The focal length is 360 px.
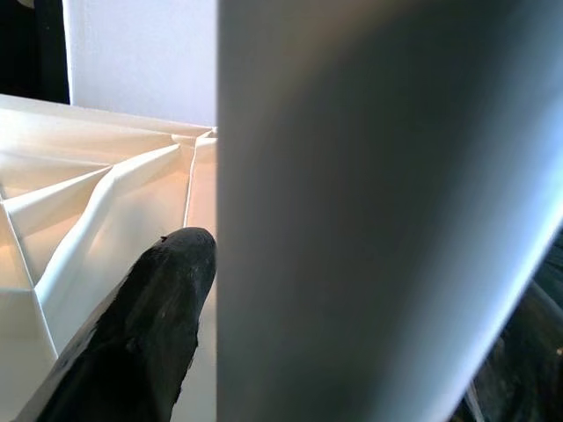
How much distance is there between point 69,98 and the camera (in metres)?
0.528

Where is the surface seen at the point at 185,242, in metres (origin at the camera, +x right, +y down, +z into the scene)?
(-0.022, 0.008, 0.081)

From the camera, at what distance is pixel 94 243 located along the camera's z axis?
0.657 feet

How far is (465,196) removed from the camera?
7.4 centimetres

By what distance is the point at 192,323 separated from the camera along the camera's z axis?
7.2cm

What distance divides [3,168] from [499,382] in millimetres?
303

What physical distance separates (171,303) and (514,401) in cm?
6.3

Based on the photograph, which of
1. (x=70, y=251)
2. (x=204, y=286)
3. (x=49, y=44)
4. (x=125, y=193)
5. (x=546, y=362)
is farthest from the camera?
(x=49, y=44)

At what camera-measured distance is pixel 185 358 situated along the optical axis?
0.069 metres

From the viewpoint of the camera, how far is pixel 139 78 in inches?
20.75

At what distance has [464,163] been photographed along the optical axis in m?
0.074

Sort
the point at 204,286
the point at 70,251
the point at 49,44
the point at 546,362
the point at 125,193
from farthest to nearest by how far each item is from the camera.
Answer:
the point at 49,44 > the point at 125,193 > the point at 70,251 > the point at 204,286 > the point at 546,362

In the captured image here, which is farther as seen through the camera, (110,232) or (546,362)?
(110,232)

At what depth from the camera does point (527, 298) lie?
0.210ft

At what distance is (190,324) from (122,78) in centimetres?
54.8

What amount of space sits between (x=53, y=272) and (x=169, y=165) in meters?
0.172

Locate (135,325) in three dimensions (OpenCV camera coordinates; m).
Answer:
(-0.024, 0.020, 0.059)

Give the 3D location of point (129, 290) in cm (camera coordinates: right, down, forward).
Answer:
(-2.8, 1.5, 6.4)

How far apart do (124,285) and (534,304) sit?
0.244 feet

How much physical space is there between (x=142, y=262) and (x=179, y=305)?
12 mm

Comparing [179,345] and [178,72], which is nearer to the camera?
[179,345]

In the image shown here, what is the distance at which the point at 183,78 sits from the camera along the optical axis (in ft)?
1.742
